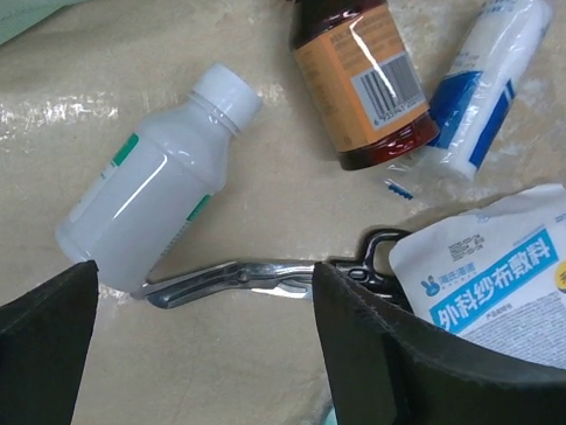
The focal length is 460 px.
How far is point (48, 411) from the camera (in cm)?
10.5
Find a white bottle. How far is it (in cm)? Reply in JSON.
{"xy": [158, 182], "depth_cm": 18.0}
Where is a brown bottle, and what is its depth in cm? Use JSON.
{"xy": [344, 39], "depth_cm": 17.8}
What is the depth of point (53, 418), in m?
0.11
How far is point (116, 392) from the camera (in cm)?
22.9
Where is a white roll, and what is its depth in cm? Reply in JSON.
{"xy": [472, 100], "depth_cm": 19.7}
